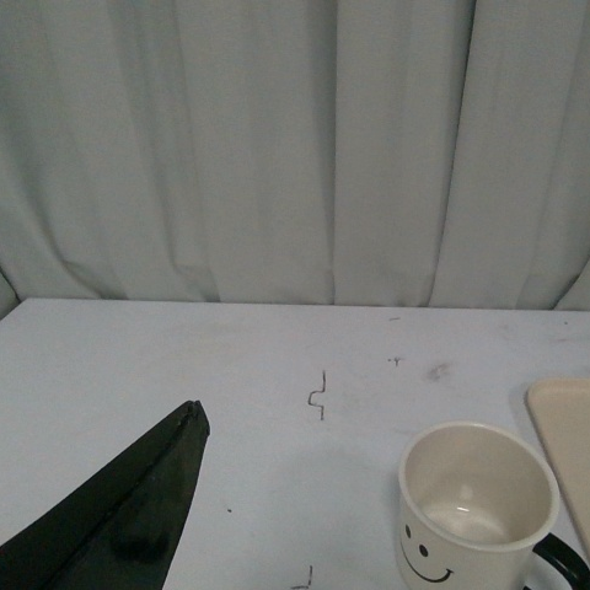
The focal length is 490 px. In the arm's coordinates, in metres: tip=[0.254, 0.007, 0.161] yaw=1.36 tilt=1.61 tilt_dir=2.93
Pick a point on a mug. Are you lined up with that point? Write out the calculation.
Mug: pixel (478, 491)
Spot straight below the gripper: below the image
Error right in the image: about 0.096 m
Error up in the image: about 0.180 m
Image right, in the arm's axes = (cos(yaw), sin(yaw)) = (cos(1.36), sin(1.36)) = (0.209, 0.978)
Image up, in the arm's axes = (-sin(yaw), cos(yaw)) = (-0.978, 0.209)
Move = error right * image right + error up * image up = 0.096 * (0.209, 0.978) + 0.180 * (-0.978, 0.209) = (-0.156, 0.132) m
Goal = tip + move = (0.254, 0.007) + (-0.156, 0.132) = (0.098, 0.139) m
Length of the move = sqrt((-0.156)^2 + 0.132^2) = 0.204 m
Lined up (within 0.02 m)? 0.204 >= 0.02, so no
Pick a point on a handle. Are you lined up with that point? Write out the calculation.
Handle: pixel (561, 556)
Spot straight below the gripper: below the image
Error right in the image: about 0.114 m
Error up in the image: about 0.093 m
Image right, in the arm's axes = (cos(yaw), sin(yaw)) = (cos(1.36), sin(1.36)) = (0.209, 0.978)
Image up, in the arm's axes = (-sin(yaw), cos(yaw)) = (-0.978, 0.209)
Move = error right * image right + error up * image up = 0.114 * (0.209, 0.978) + 0.093 * (-0.978, 0.209) = (-0.067, 0.131) m
Goal = tip + move = (0.254, 0.007) + (-0.067, 0.131) = (0.187, 0.138) m
Length of the move = sqrt((-0.067)^2 + 0.131^2) = 0.147 m
Lined up (within 0.02 m)? 0.147 >= 0.02, so no
